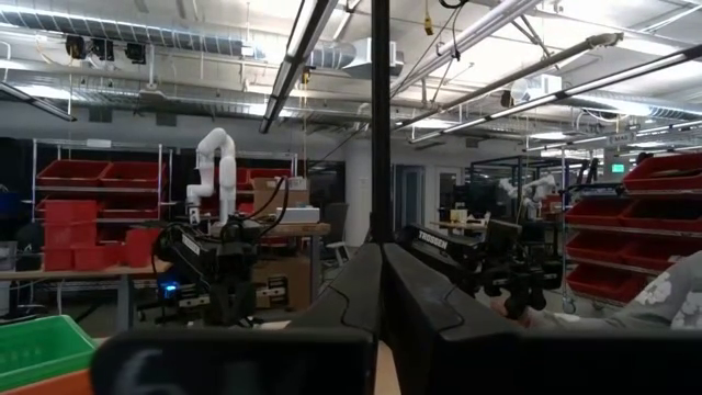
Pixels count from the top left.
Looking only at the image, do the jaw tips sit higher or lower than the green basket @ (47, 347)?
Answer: higher
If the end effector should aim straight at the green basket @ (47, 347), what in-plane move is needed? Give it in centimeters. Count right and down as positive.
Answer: [-27.3, 16.6]
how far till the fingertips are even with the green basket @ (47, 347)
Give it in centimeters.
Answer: 14.4
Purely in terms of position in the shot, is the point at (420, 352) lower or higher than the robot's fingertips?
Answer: lower
